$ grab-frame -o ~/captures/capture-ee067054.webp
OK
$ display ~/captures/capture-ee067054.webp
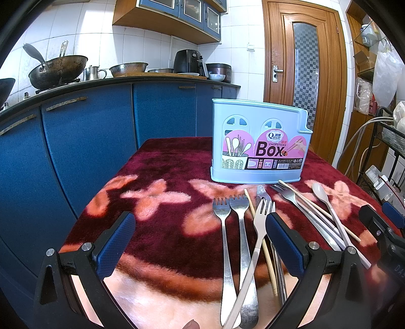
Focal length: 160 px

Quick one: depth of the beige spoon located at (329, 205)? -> Approx. 17.8 centimetres
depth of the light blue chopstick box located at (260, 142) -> Approx. 23.5 centimetres
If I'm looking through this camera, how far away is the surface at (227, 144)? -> Approx. 24.5 centimetres
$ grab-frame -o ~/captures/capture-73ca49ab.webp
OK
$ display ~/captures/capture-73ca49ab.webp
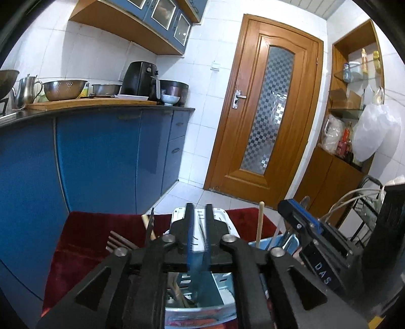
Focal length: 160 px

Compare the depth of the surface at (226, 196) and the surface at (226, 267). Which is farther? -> The surface at (226, 196)
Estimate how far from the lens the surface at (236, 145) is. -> Approx. 143.9 centimetres
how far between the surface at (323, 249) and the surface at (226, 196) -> Approx. 157.3 centimetres
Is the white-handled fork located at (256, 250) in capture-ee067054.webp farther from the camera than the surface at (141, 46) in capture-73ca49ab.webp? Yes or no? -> No
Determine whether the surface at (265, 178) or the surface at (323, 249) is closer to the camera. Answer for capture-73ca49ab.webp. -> The surface at (323, 249)
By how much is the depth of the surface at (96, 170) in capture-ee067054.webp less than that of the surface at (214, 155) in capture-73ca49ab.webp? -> 102.1 centimetres
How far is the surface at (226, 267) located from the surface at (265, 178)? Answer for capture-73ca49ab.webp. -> Approx. 154.5 centimetres
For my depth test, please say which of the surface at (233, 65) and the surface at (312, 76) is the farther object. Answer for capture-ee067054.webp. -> The surface at (233, 65)
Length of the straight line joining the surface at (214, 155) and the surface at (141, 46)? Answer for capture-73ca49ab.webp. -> Approx. 128.9 centimetres
